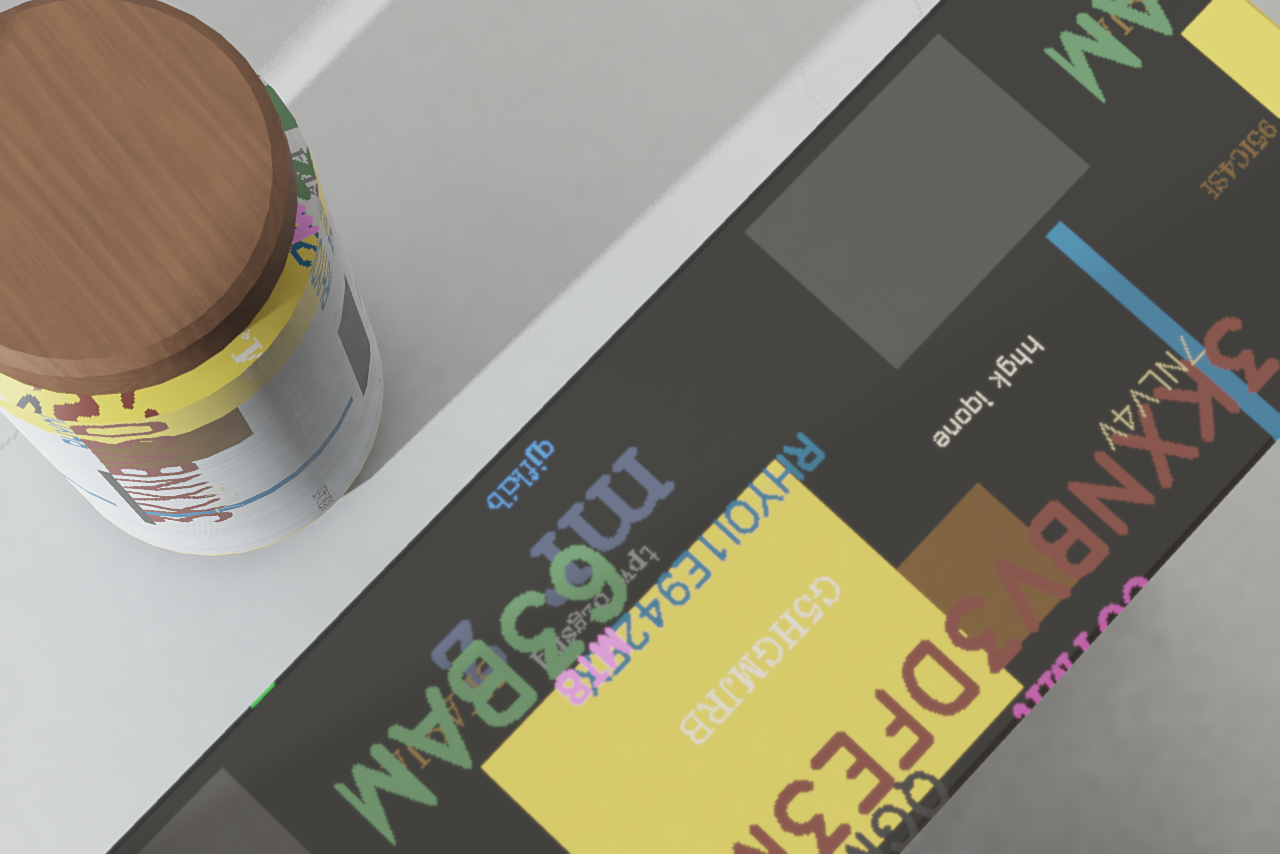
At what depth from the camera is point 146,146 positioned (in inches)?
15.29

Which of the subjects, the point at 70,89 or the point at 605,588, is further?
the point at 70,89

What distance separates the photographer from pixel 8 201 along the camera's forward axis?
38.7 centimetres

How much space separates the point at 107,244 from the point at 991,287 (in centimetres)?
14.0

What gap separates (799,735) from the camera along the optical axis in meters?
0.29

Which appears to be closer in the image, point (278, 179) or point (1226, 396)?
point (1226, 396)

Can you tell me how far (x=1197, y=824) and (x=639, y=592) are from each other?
0.24m

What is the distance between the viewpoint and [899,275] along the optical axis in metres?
0.30

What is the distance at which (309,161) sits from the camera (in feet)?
1.34

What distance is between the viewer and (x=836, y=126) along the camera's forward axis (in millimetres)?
308

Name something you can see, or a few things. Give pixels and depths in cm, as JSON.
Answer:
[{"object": "jar", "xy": [173, 281], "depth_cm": 38.4}]

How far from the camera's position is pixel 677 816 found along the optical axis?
0.954 feet

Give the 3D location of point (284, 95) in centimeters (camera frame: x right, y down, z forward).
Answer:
(-6.9, -6.4, 53.3)

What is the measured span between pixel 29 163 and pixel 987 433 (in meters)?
0.16

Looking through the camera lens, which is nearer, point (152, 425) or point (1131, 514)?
point (1131, 514)

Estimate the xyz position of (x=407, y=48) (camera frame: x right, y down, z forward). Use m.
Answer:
(-0.045, -0.074, 0.535)

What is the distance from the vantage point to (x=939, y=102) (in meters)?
0.31

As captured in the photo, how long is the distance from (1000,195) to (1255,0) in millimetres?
252
